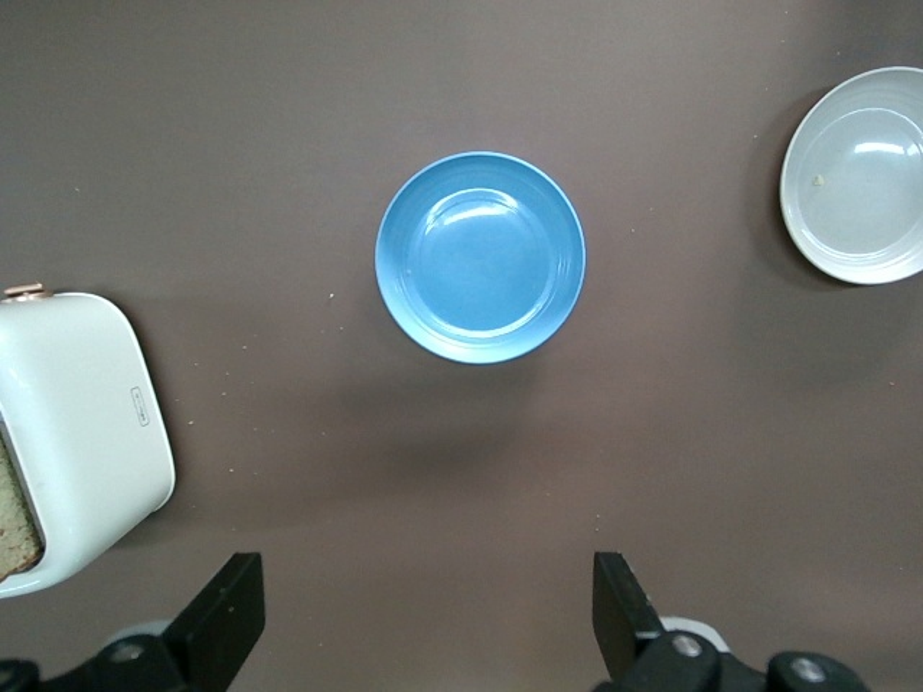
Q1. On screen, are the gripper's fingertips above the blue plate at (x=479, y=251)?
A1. no

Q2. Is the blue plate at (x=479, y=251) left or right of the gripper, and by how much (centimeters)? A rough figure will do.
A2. right by 2 centimeters

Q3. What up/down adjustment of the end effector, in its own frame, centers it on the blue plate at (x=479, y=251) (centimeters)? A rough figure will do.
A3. up by 13 centimeters

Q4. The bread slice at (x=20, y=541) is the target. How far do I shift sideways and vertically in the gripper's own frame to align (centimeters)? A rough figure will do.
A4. left by 32 centimeters, then down by 10 centimeters

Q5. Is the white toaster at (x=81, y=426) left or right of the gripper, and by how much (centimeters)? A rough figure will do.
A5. left by 30 centimeters

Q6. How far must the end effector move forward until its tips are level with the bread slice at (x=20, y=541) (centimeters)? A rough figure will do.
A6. about 24 centimeters

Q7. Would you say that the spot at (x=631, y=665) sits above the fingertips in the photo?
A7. no

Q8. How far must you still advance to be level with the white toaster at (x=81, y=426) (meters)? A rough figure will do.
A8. about 0.28 meters

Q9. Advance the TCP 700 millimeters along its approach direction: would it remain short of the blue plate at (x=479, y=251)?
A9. no

